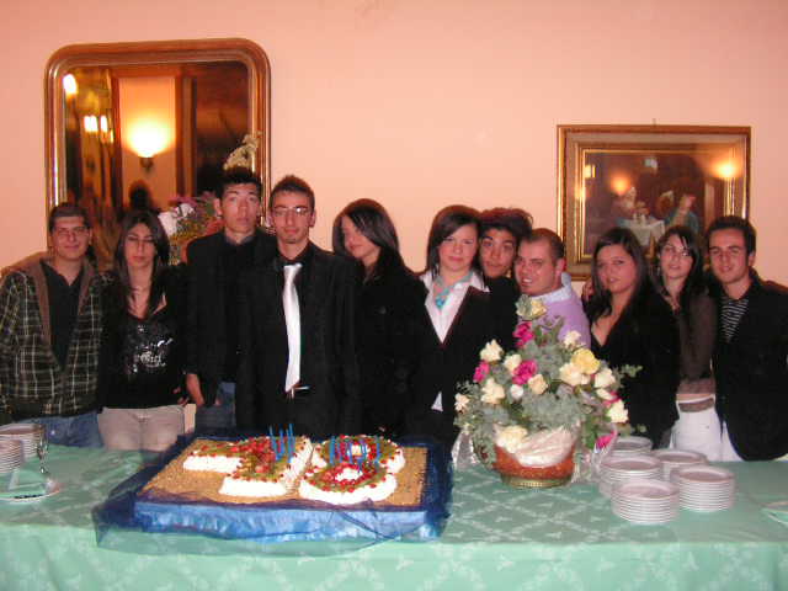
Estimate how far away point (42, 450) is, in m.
2.696
